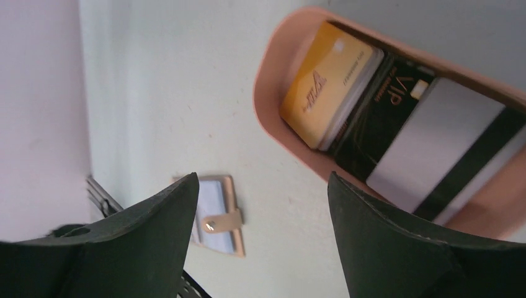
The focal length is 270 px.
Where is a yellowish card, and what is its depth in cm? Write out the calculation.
Location: (338, 55)
Edge pixels: (293, 129), (349, 35)
Span in pixels = √((349 − 293)² + (129 − 35)²) = 109 px
Actual span ≈ 8.4 cm
Depth = focal length × actual span ÷ span in pixels = 270 × 8.4 ÷ 109 = 20.8 cm
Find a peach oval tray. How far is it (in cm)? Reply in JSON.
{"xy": [492, 215], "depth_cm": 15.8}
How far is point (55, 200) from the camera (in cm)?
78.3
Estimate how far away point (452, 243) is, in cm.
6.0
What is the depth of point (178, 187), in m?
0.119
